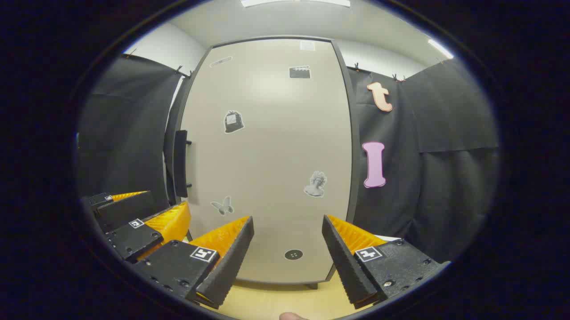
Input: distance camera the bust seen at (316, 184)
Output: 25.2 cm.
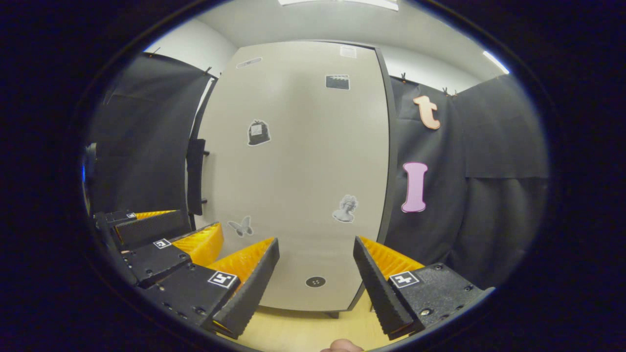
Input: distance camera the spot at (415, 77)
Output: 69.3 cm.
